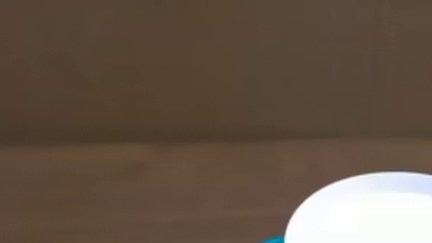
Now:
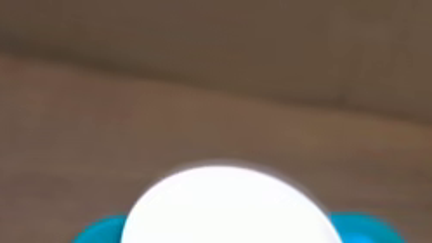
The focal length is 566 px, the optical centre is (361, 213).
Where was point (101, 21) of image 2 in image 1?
[234, 91]
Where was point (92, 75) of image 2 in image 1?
[233, 145]
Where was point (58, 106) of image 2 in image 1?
[206, 171]
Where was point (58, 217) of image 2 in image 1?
out of view
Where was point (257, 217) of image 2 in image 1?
[425, 218]
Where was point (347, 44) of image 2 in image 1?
out of view
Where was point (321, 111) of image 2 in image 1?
out of view
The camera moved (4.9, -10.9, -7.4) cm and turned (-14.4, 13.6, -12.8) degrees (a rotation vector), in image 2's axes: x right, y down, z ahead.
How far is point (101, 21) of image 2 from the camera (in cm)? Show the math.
In image 1: (234, 91)
Lens distortion: small
Without the rotation = (234, 91) rotated by (14.4, -13.6, 12.8) degrees = (116, -136)
Shift in y = -136 - 21 = -157 px
Pixels from centre = -136 - 213 = -349 px
Depth = (focal length * move down - pixels from centre * move ahead) / shift = (566 * (-10.9) - (-349) * (-7.4)) / (-157) = (-6169.4 - 2582.6) / (-157) = -8752 / (-157) = 55.7 cm
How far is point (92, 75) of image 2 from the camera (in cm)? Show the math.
In image 1: (233, 145)
Lens distortion: small
Without the rotation = (233, 145) rotated by (14.4, -13.6, 12.8) degrees = (105, -69)
Shift in y = -69 - 75 = -144 px
Pixels from centre = -69 - 213 = -282 px
Depth = (focal length * move down - pixels from centre * move ahead) / shift = (566 * (-10.9) - (-282) * (-7.4)) / (-144) = (-6169.4 - 2086.8) / (-144) = -8256.2 / (-144) = 57.3 cm
